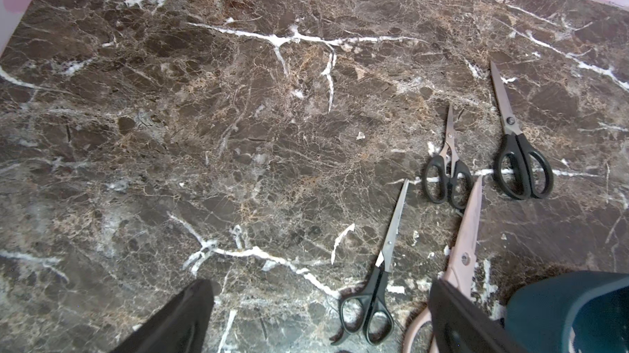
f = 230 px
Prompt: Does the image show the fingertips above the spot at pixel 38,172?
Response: No.

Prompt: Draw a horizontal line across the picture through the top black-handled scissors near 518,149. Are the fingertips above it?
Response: No.

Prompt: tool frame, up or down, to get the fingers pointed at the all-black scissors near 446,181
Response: Down.

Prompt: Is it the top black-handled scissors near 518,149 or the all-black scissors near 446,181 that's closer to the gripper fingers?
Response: The all-black scissors.

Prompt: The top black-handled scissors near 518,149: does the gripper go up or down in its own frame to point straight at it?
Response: Down.

